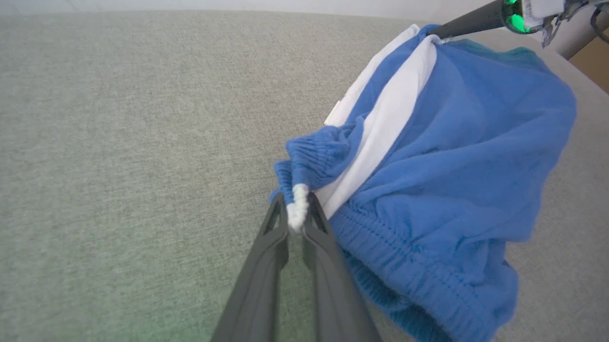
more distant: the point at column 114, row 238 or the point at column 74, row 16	the point at column 74, row 16
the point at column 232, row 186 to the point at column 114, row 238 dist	5.5 centimeters
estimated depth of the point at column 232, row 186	12.1 centimeters
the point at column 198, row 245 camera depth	10.3 centimeters
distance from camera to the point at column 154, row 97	14.2 centimeters
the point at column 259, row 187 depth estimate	12.3 centimeters
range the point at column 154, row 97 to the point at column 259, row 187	9.0 centimeters
